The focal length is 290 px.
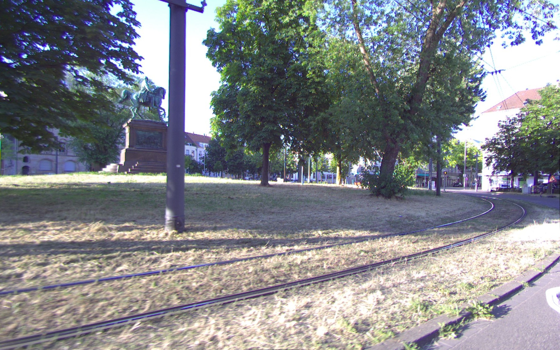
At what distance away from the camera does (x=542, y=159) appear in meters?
35.6

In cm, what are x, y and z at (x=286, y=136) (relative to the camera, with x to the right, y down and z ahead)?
(28, -259, 1895)

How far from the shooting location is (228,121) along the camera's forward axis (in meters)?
20.7

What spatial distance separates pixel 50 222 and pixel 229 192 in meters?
8.78

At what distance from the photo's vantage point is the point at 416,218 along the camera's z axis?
434 inches

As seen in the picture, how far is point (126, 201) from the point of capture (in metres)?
10.1

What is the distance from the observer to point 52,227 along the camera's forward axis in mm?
6208

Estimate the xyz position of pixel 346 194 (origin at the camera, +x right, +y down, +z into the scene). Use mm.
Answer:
(3739, 986, 16640)

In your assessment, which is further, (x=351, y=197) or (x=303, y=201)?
(x=351, y=197)

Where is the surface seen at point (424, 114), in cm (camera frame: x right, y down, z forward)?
(699, -297, 1414)

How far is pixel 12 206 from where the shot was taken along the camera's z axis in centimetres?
824

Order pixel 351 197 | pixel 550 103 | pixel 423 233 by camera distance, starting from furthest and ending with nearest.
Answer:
pixel 550 103
pixel 351 197
pixel 423 233

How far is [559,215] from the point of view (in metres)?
12.7

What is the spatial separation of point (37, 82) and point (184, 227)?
4716mm

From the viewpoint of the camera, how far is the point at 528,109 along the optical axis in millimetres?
35164

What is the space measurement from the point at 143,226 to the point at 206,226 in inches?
58.2

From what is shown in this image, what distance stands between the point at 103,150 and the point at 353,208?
50.8m

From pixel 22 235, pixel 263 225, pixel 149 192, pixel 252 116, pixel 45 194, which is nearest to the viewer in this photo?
pixel 22 235

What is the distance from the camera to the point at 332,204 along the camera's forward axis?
1197 cm

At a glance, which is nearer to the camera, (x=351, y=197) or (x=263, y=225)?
(x=263, y=225)

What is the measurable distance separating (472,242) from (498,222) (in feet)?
15.8

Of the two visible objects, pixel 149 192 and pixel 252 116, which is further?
pixel 252 116

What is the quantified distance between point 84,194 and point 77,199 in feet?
4.90
